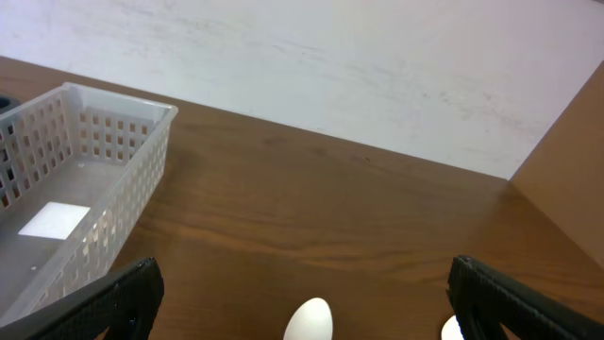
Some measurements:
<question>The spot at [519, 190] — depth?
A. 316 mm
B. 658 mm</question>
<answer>B</answer>
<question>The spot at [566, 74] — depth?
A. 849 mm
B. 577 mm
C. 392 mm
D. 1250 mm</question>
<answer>B</answer>
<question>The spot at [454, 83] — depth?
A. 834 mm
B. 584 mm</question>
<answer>B</answer>
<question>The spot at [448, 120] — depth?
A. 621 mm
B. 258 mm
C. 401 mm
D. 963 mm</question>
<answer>A</answer>
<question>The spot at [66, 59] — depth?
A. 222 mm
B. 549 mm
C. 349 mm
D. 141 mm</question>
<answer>B</answer>
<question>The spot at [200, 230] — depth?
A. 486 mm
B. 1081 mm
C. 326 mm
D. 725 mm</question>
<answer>C</answer>
